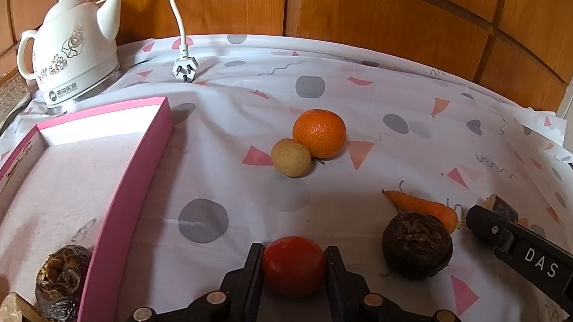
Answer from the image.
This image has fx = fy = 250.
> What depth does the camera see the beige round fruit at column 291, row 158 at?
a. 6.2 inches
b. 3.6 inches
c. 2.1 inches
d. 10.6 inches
a
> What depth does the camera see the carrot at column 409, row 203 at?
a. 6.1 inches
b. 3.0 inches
a
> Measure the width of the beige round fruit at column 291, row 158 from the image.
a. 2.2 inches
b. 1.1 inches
b
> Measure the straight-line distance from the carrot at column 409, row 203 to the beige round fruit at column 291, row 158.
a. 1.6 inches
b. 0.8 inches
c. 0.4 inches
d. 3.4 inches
d
